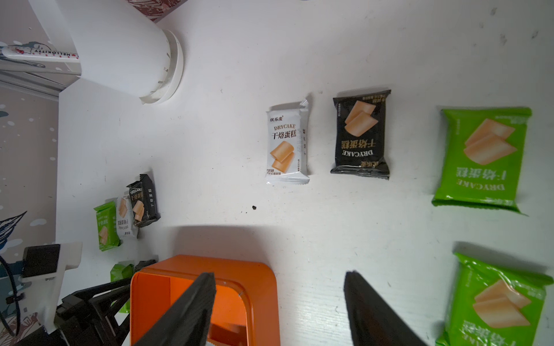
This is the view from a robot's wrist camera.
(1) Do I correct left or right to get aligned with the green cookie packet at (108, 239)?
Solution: left
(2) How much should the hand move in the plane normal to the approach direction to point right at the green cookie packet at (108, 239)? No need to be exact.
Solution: 314 mm left; 177 mm down
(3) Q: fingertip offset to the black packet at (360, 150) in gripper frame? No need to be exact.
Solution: 78 mm right; 21 mm up; 113 mm forward
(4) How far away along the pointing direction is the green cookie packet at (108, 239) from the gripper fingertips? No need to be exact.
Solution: 202 mm
